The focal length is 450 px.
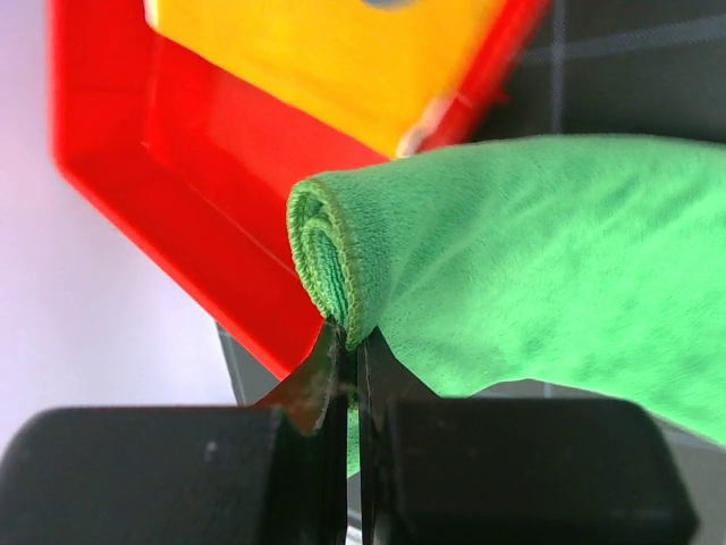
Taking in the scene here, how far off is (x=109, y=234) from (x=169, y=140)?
4.30 inches

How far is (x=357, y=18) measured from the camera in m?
0.240

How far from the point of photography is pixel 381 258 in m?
0.111

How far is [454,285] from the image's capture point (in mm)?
148

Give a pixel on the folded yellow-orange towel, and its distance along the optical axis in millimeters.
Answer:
(329, 56), 254 millimeters

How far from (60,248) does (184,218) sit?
0.119 metres

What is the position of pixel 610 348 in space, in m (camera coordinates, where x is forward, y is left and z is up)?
(0.217, -0.121, -0.036)

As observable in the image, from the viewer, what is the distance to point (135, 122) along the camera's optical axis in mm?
388

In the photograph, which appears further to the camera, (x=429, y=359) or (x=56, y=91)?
(x=56, y=91)

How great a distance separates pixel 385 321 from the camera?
0.133 m

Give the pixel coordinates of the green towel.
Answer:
[546,250]

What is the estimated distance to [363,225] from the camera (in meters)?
0.108

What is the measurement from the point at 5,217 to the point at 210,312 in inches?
7.41

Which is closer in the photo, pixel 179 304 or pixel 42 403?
pixel 42 403

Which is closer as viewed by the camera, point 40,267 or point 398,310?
point 398,310

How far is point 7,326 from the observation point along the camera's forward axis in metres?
0.361

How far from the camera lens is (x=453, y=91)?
0.716ft

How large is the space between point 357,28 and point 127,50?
212mm

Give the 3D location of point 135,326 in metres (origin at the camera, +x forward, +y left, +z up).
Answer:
(0.451, 0.233, -0.052)

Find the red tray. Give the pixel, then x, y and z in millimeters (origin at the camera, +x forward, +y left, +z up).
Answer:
[171, 204], at (378, 164, 60)
